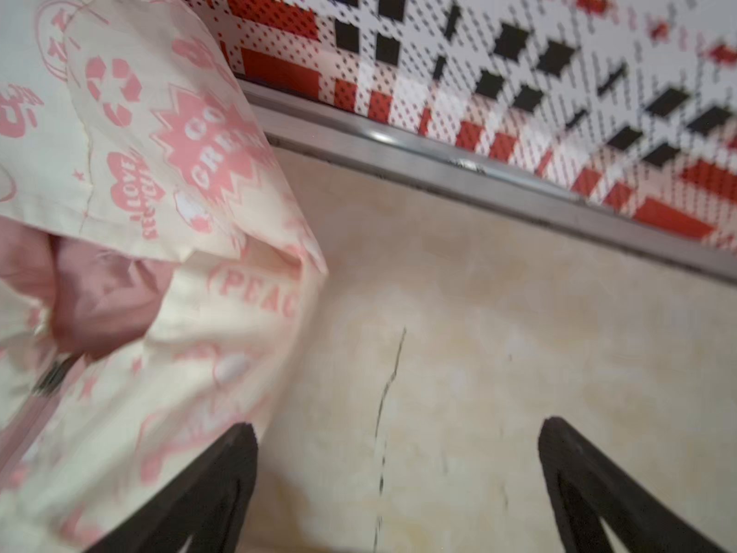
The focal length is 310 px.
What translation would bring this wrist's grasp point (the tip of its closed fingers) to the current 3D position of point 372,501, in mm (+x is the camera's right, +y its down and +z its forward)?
(-6, 76, 93)

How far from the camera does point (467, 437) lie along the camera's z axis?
0.197 meters

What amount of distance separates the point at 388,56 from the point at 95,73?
17.4cm

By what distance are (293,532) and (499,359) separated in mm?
159

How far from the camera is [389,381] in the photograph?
0.669ft

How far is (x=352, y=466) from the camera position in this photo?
0.192 meters

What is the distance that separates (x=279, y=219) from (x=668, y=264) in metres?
0.310

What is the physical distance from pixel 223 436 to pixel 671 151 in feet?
1.045

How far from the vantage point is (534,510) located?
0.189m

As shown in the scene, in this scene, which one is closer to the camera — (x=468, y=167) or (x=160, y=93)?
(x=160, y=93)

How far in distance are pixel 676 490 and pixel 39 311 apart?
1.357ft

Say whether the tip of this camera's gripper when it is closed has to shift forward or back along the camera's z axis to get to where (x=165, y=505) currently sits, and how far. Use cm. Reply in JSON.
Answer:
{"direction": "back", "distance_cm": 2.7}

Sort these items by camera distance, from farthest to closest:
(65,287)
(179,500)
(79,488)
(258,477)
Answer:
1. (65,287)
2. (258,477)
3. (79,488)
4. (179,500)

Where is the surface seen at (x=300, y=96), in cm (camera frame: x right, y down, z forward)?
(-5.9, -14.8, 27.7)

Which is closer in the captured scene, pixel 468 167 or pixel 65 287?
pixel 65 287

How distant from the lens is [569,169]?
0.252m

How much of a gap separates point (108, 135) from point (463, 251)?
22.0cm

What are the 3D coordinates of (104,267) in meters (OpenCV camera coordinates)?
(-0.169, -0.005, 0.214)

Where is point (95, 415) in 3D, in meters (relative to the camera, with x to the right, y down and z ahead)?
(-0.119, 0.057, 0.148)

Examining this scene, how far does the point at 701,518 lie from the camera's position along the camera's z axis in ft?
0.620

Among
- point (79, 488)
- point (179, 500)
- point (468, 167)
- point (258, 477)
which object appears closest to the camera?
point (179, 500)

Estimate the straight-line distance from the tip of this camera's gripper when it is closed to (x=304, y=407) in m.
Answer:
0.117

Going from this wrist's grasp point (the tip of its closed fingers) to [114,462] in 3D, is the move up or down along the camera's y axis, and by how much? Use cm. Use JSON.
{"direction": "down", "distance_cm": 2.2}

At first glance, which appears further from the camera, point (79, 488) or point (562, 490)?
point (79, 488)

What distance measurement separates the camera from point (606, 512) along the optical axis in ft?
0.212

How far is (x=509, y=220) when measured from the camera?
23.4 centimetres

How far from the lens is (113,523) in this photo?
0.127 meters
